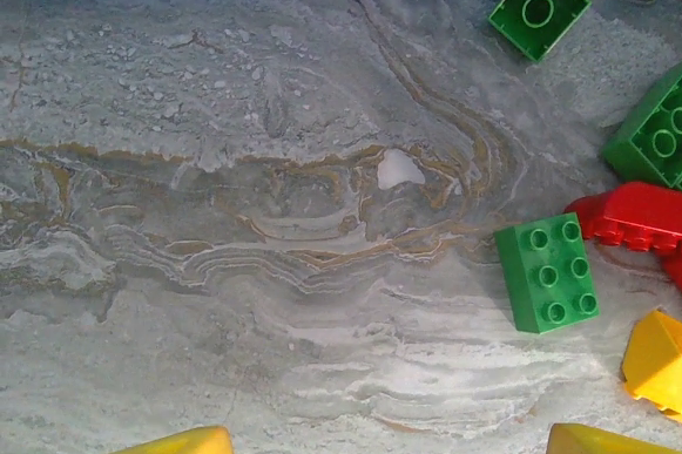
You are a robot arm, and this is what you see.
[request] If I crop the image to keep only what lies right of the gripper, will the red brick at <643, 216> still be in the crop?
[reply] yes
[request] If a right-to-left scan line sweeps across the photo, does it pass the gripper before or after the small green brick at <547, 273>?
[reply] after
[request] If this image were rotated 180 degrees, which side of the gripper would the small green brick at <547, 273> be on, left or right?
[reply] left
